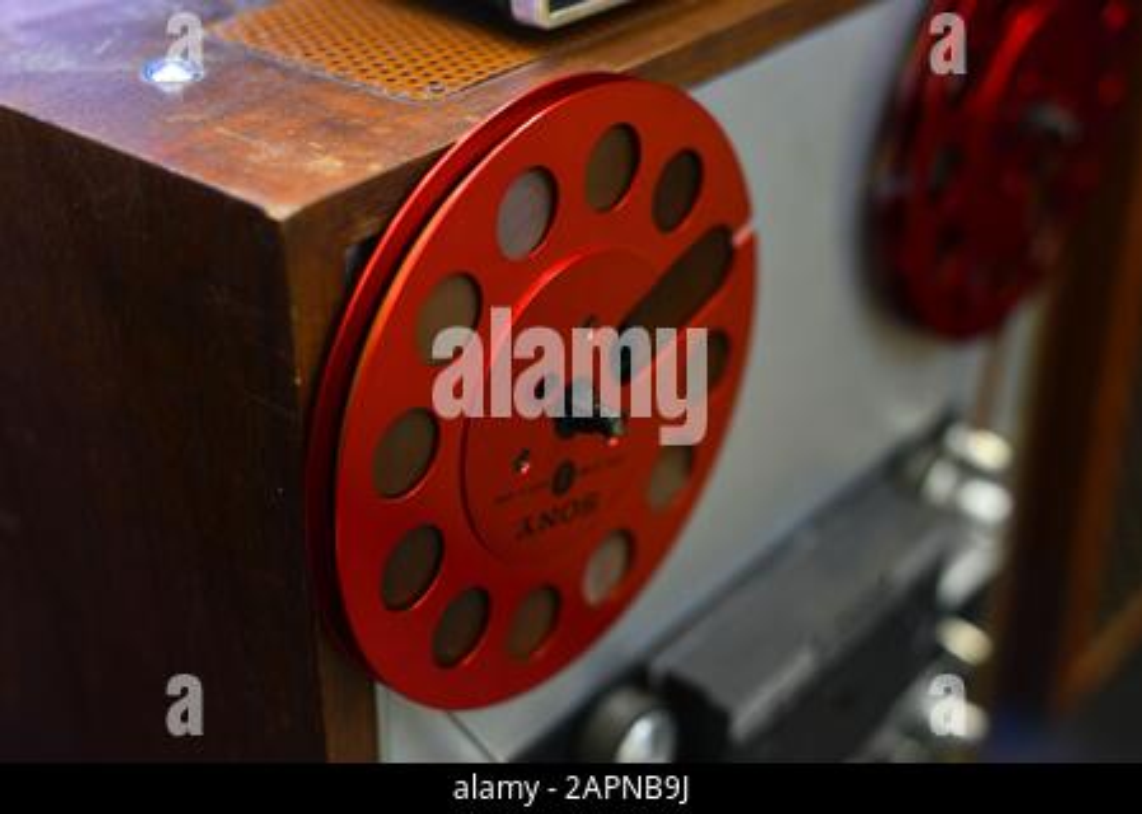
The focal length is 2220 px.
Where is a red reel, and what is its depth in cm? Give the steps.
Pixel: (522, 492)
Opposite edges: (405, 690), (644, 85)
Apparent size = √((644 - 405)² + (690 - 85)²) = 650 px
Real size ≈ 17.5 cm
Depth = focal length · real size / apparent size = 2220 · 17.5 / 650 = 59.8 cm
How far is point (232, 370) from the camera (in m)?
0.557
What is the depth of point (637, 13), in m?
0.632
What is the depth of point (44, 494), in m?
0.640
